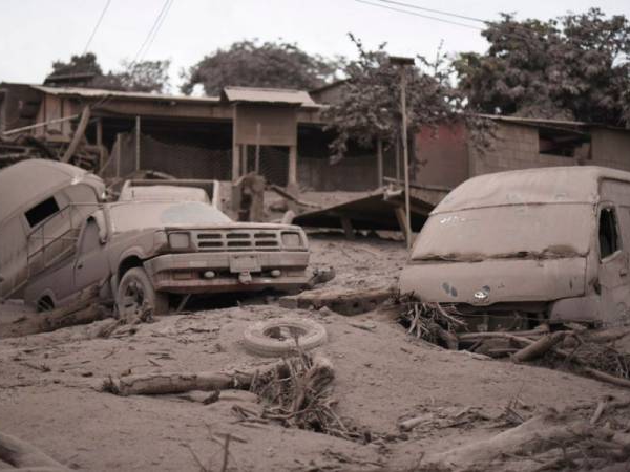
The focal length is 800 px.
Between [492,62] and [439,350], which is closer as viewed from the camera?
[439,350]

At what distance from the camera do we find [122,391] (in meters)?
5.64

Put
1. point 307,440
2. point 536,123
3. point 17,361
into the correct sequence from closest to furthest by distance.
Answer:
point 307,440, point 17,361, point 536,123

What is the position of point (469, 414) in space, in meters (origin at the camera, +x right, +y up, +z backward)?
(1.08, -1.25, -5.62)

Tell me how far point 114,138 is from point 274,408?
2368cm

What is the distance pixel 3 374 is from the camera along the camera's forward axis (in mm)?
6226

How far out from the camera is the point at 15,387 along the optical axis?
565 cm

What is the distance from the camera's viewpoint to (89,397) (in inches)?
213

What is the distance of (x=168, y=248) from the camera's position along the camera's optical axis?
8938 mm

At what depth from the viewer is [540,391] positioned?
625cm

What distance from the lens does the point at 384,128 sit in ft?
74.4

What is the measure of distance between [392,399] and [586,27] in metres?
29.5

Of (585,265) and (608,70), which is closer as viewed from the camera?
(585,265)

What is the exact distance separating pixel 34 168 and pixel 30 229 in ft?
6.81

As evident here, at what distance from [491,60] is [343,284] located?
22.7 m

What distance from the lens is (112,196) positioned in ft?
53.7

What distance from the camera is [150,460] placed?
430cm

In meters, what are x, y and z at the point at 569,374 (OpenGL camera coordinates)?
(2.16, -1.18, -6.84)

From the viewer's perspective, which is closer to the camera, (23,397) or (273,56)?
(23,397)

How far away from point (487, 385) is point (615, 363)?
1.37m

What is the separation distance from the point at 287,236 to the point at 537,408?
15.0 ft

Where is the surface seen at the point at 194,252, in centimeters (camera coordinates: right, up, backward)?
(-135, -18, -897)

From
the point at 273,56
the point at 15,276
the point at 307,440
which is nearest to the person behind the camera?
the point at 307,440
